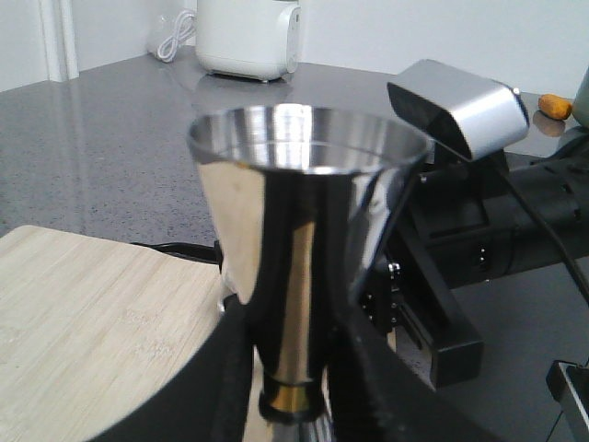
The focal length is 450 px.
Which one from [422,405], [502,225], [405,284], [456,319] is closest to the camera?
[422,405]

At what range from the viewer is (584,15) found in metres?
1.081

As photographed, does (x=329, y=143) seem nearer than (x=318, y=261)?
No

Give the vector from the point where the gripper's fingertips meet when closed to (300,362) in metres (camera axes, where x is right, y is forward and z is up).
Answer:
(0.002, -0.021, 0.000)

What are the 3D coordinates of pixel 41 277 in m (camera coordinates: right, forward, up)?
(-0.160, 0.289, -0.047)

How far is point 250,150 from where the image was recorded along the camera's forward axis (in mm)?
104

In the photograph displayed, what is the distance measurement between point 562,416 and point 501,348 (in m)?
0.054

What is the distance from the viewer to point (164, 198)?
44.1 centimetres

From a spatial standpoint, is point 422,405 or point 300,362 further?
point 300,362

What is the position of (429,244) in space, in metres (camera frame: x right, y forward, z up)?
(0.064, 0.218, -0.020)

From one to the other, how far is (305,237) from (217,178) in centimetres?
1.8

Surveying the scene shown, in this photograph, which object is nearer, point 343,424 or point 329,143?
point 343,424

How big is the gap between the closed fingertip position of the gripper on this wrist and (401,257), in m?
0.100

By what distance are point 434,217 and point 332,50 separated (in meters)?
1.096

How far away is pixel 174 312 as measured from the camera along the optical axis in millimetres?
271

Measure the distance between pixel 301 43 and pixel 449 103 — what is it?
1.136 meters

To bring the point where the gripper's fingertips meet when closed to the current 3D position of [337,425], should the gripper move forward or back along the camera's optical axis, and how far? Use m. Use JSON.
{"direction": "back", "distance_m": 0.033}

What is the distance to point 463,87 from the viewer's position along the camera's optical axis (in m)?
0.180

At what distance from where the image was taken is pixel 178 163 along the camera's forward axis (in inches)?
20.64

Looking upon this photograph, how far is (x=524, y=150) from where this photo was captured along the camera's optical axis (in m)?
0.713

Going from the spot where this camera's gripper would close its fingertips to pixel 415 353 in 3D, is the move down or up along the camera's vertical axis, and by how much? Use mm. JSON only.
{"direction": "down", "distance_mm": 47}

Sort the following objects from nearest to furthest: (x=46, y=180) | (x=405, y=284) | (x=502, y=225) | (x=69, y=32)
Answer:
1. (x=405, y=284)
2. (x=502, y=225)
3. (x=46, y=180)
4. (x=69, y=32)

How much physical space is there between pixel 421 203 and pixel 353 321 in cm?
13.8

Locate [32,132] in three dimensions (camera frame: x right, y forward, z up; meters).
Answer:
(-0.324, 0.566, 0.087)

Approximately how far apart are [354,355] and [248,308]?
23mm

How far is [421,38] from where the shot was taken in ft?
3.865

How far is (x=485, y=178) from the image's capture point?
232mm
